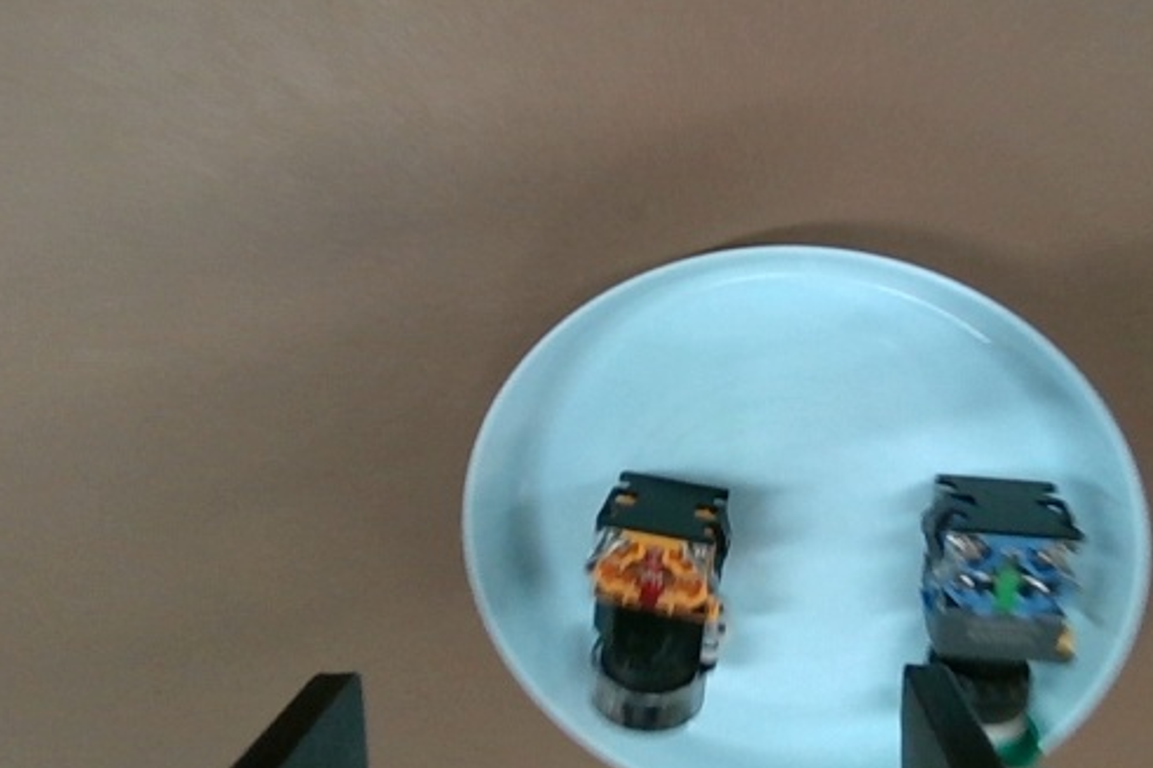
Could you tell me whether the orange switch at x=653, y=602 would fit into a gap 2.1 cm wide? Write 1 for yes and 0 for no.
0
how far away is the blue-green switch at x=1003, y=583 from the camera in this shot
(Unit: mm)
229 mm
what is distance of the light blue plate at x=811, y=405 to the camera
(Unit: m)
0.247 m
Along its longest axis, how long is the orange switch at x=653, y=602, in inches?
2.8 in
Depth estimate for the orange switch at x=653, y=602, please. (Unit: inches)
9.6 in
